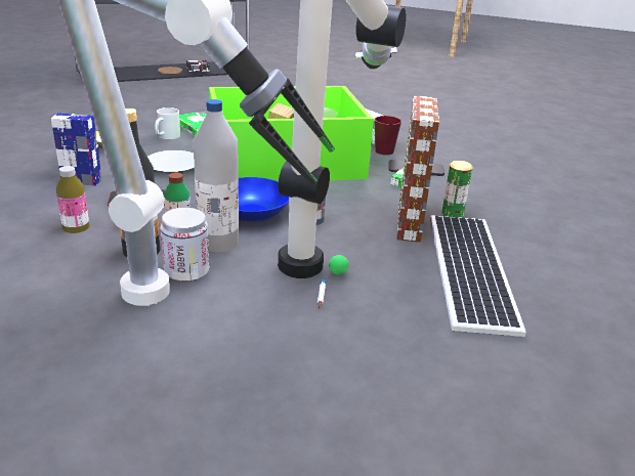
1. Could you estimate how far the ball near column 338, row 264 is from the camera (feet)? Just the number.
4.1
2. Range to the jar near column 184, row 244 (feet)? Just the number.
3.8
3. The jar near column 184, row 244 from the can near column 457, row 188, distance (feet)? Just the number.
2.2
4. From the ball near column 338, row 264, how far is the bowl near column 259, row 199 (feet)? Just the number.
1.2
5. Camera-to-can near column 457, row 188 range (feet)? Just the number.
4.8
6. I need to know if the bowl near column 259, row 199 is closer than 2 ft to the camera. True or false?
false
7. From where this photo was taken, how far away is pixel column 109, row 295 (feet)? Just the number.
3.8
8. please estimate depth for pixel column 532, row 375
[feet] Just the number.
3.4
